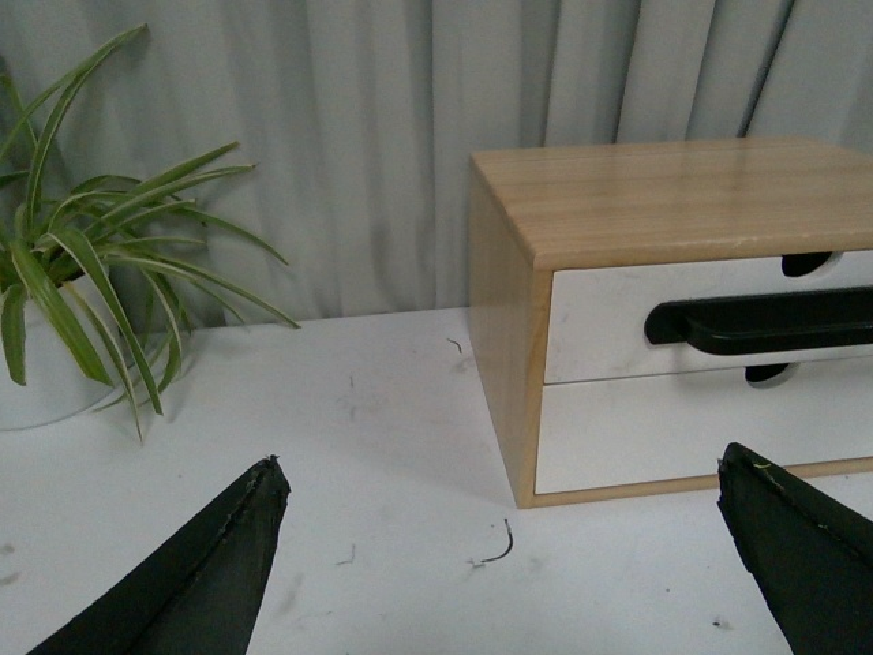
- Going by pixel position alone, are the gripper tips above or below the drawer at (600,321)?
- below
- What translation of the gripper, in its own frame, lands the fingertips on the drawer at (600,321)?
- 0.090 m to the right, 0.087 m down, 0.210 m forward
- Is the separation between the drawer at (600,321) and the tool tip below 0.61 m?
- yes
